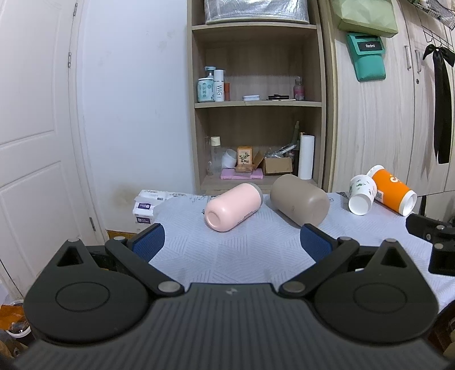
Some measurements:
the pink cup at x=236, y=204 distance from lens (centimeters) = 36
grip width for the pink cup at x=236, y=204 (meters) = 0.06
